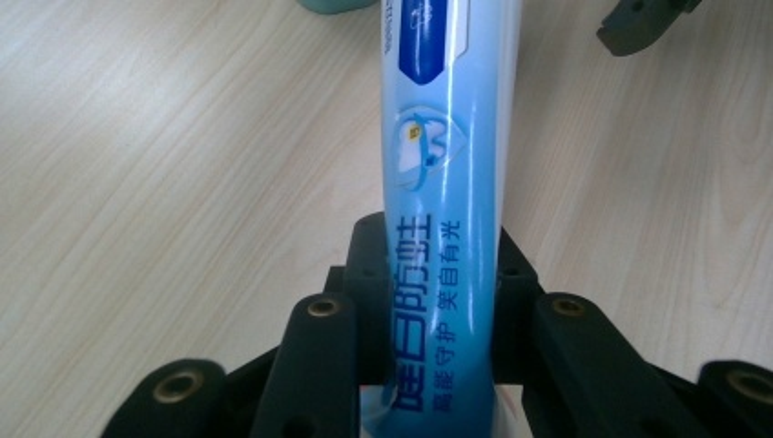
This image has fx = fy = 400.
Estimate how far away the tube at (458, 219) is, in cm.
7.9
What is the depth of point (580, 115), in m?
0.221
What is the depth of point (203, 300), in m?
0.197
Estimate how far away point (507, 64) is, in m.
0.075
